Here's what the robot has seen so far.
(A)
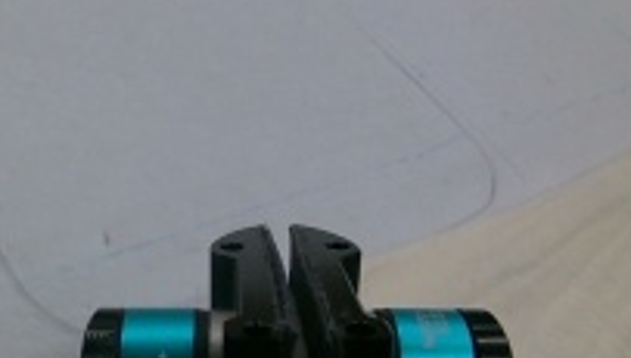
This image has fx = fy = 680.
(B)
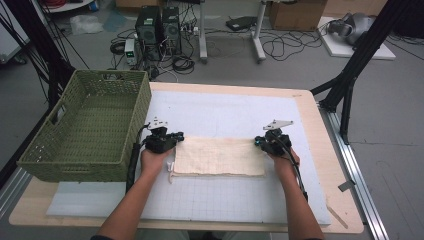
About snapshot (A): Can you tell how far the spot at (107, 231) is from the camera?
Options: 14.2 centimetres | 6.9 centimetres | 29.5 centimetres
14.2 centimetres
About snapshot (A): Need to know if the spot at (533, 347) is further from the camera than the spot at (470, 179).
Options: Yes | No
No
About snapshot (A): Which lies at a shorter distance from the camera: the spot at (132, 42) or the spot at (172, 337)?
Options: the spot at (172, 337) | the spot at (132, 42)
the spot at (172, 337)
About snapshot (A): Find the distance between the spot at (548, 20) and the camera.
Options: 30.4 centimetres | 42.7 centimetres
30.4 centimetres
